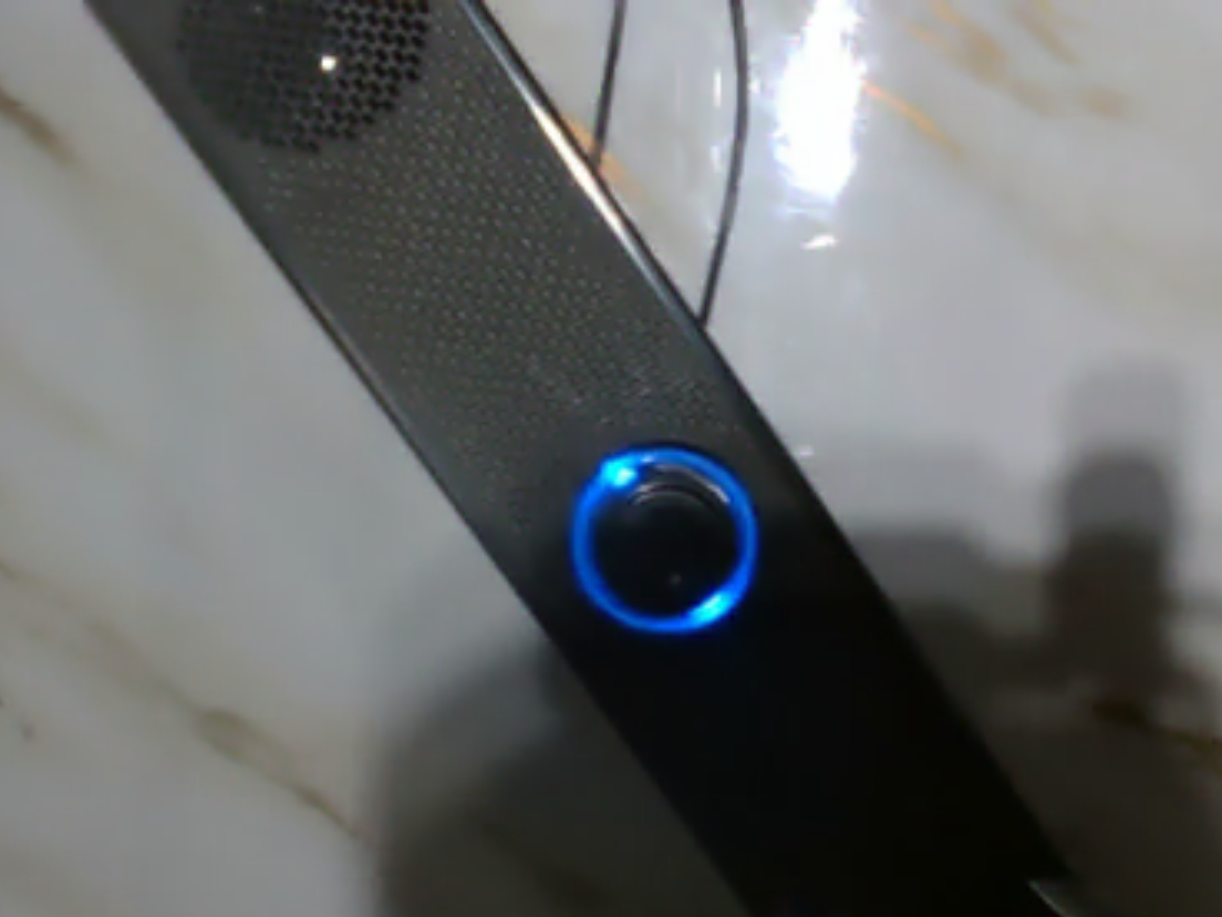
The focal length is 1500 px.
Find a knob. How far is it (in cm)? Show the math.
Location: (662, 526)
Endpoints: (572, 541), (755, 541)
Size in the image = 755 - 572 = 183 px
Actual size ≈ 3.5 cm
Depth = focal length * actual size / size in the image = 1500 * 3.5 / 183 = 28.7 cm
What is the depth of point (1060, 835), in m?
0.357
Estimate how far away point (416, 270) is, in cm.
27.9
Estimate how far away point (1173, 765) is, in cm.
35.3
